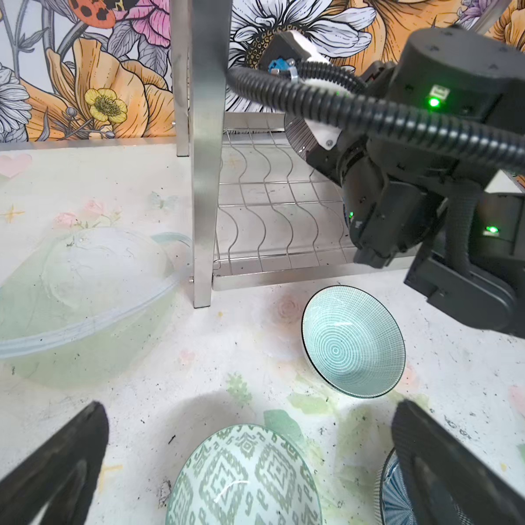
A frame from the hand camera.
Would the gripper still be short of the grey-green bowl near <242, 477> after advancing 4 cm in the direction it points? yes
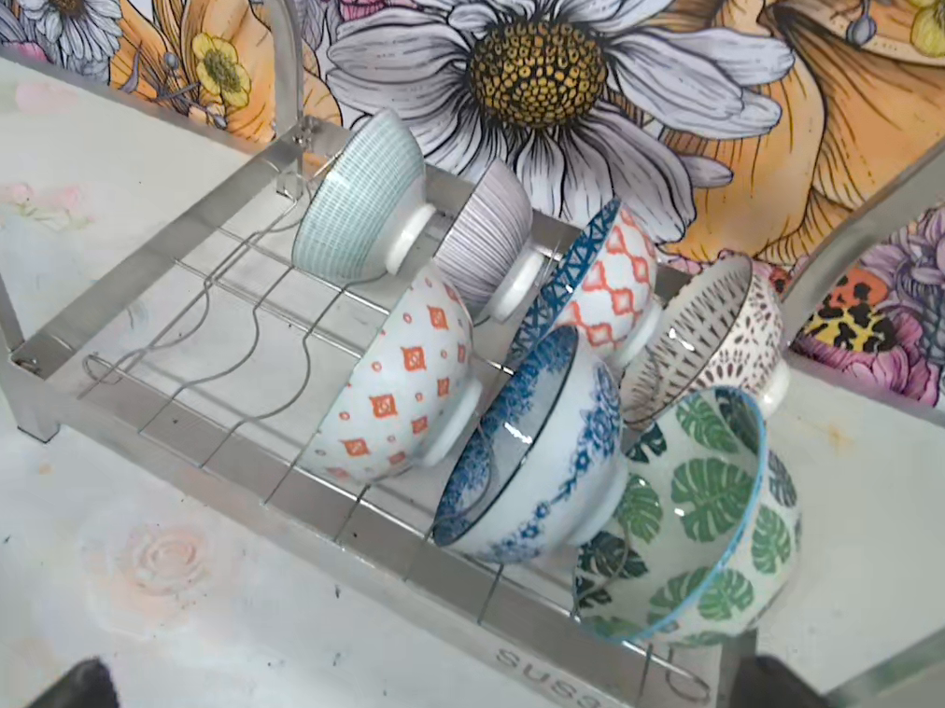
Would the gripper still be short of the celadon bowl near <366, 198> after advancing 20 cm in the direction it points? yes
